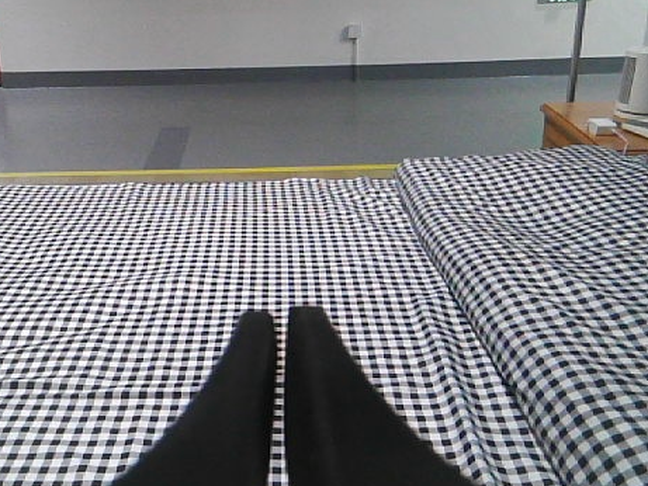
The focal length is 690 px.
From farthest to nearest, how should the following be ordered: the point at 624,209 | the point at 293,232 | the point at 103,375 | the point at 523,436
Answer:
the point at 293,232 → the point at 624,209 → the point at 103,375 → the point at 523,436

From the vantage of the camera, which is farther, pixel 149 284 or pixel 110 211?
pixel 110 211

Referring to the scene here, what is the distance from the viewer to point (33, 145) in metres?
3.360

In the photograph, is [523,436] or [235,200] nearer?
[523,436]

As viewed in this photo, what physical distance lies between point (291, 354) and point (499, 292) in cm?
91.3

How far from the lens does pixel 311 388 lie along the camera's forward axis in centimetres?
8.4

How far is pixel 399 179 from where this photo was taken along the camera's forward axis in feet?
4.913

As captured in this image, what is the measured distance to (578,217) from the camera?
1.224 metres

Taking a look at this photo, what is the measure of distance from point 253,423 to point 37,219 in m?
1.361

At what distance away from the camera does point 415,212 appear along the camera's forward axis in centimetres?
131.2

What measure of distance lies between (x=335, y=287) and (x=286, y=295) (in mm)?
83

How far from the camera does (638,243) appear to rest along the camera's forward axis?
3.655 feet

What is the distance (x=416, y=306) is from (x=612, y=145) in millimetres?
950

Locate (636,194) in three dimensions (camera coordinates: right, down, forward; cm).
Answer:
(52.0, -8.3, 120.5)

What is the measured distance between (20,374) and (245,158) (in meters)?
2.305

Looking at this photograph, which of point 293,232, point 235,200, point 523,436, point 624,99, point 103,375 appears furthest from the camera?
point 624,99

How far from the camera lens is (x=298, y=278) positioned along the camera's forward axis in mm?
1111

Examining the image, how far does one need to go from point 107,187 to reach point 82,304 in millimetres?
519

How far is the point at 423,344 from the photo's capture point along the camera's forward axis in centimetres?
95.9

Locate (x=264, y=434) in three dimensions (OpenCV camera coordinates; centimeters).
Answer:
(-0.9, 2.8, 10.3)

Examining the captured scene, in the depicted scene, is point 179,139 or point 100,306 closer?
point 100,306

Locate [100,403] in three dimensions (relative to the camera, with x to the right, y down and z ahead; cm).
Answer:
(-26.3, 18.9, 82.8)

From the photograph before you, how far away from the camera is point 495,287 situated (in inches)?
38.55
